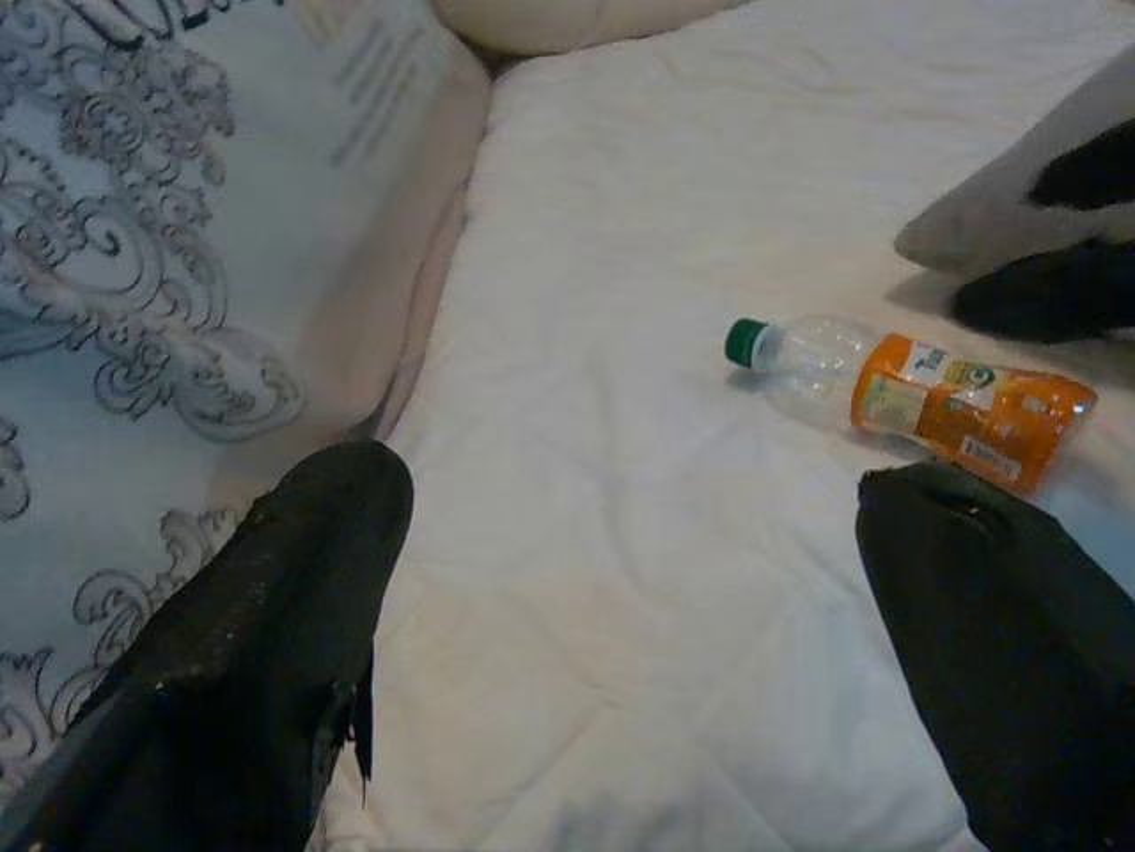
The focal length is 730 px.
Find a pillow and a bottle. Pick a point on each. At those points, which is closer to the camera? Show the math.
Pillow: pixel (234, 176), depth ≈ 46.3 cm
Bottle: pixel (834, 373), depth ≈ 40.1 cm
Depths: 40.1 < 46.3
Closer: bottle
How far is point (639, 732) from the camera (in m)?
0.33
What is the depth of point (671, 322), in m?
0.53
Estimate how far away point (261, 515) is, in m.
0.08
